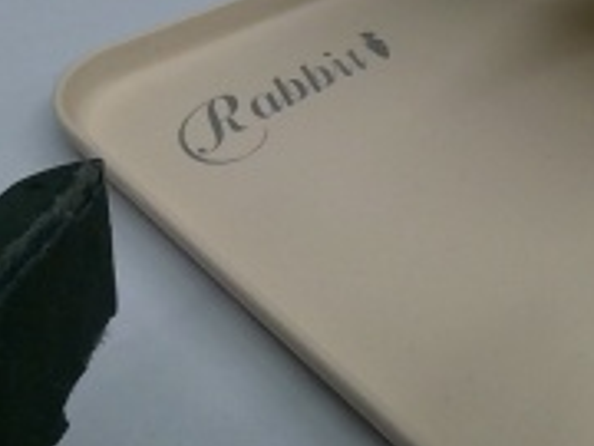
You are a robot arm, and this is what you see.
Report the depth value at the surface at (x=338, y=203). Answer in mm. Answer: 221 mm
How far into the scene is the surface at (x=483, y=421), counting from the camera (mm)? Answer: 170 mm
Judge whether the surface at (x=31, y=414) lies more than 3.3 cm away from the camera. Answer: Yes
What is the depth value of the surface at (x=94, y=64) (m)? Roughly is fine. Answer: 0.26 m
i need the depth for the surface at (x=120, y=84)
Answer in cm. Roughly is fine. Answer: 26 cm
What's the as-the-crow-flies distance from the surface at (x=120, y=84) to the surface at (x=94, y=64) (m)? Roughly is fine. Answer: 0.01 m
